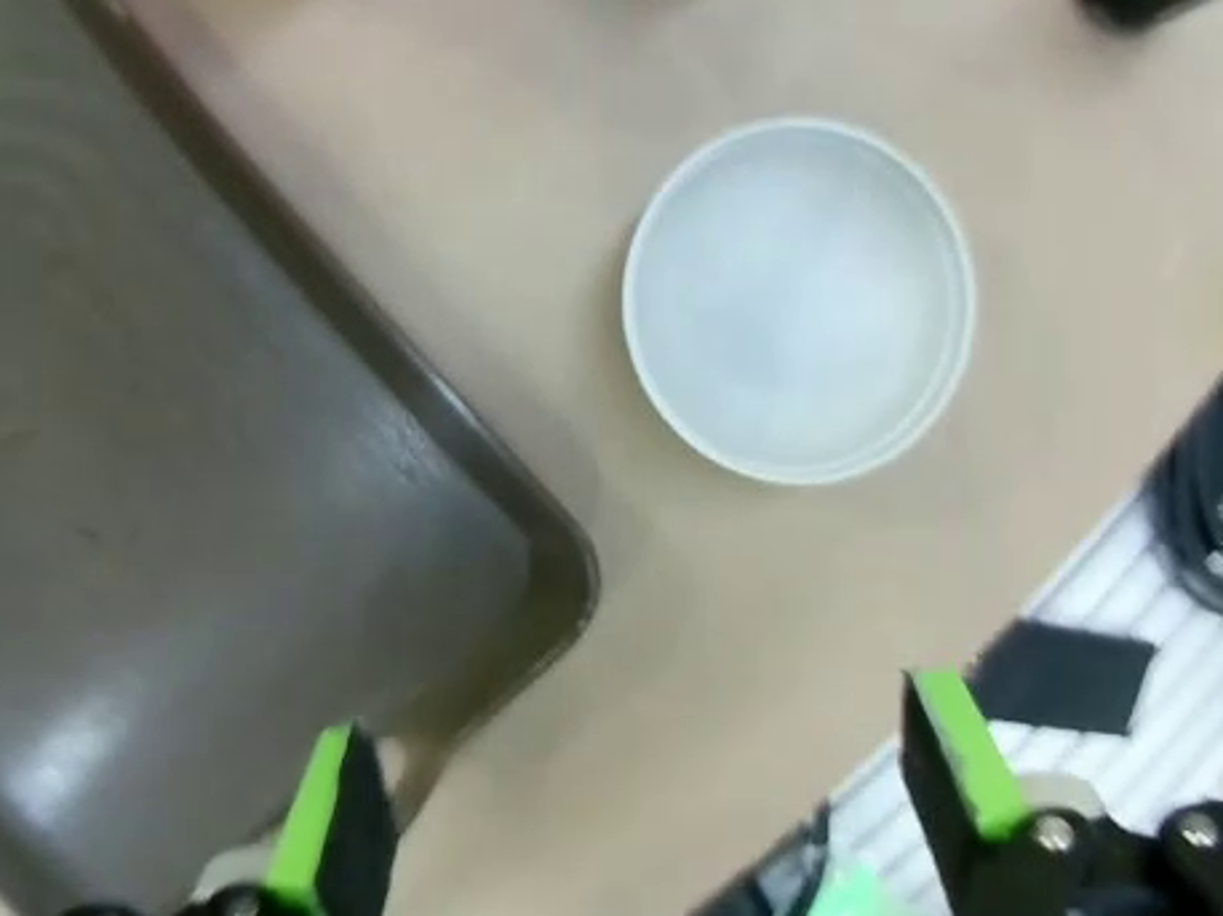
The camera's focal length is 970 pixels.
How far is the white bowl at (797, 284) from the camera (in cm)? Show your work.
Actual span ≈ 12.1 cm
Edges: (798, 118), (798, 484)
Span in pixels = 484 - 118 = 366 px
Depth = focal length × actual span / span in pixels = 970 × 12.1 / 366 = 32.1 cm
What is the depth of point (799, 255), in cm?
31.5
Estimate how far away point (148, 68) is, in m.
0.293
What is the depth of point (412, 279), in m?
0.322
